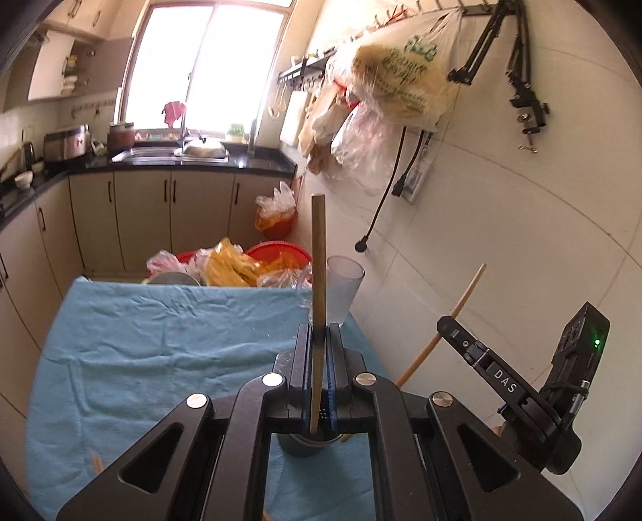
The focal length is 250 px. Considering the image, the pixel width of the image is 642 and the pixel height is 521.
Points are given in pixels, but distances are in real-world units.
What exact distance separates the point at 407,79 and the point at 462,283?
0.420 meters

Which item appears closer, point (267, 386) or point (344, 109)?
point (267, 386)

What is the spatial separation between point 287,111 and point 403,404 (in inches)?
69.58

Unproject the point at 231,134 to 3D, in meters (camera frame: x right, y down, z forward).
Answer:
(-0.648, -0.979, 1.548)

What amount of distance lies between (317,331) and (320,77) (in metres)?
1.376

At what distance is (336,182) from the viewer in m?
0.905

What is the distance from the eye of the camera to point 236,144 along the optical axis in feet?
5.176

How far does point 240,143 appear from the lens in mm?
1591

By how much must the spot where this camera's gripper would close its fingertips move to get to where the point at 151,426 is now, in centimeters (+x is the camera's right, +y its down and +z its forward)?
(-24.7, 20.0, 11.3)

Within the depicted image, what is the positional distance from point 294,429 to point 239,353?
0.386m

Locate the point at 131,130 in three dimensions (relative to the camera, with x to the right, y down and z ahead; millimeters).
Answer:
(-1253, -914, 1092)

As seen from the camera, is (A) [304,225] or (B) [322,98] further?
(A) [304,225]

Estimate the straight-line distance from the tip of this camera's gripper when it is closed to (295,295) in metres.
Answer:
0.473

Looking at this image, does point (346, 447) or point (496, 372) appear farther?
point (346, 447)

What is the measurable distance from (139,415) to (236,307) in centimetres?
31.3

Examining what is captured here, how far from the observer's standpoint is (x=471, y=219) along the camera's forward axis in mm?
413

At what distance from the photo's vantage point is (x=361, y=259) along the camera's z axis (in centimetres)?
75.9

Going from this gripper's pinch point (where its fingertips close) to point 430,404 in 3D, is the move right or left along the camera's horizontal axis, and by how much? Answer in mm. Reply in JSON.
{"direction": "right", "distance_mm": 35}

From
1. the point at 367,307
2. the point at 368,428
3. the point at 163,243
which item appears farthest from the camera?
the point at 163,243

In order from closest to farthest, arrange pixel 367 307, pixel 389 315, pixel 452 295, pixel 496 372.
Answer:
pixel 496 372
pixel 452 295
pixel 389 315
pixel 367 307

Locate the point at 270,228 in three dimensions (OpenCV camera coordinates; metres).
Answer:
(-0.254, -0.200, 1.251)

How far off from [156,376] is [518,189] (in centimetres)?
69.6

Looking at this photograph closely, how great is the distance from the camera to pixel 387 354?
0.633m

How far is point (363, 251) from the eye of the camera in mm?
750

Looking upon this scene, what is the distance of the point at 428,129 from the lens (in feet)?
1.451

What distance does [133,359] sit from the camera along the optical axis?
31.8cm

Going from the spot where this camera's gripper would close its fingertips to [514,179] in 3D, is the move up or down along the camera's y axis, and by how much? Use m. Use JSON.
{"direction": "up", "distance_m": 0.190}
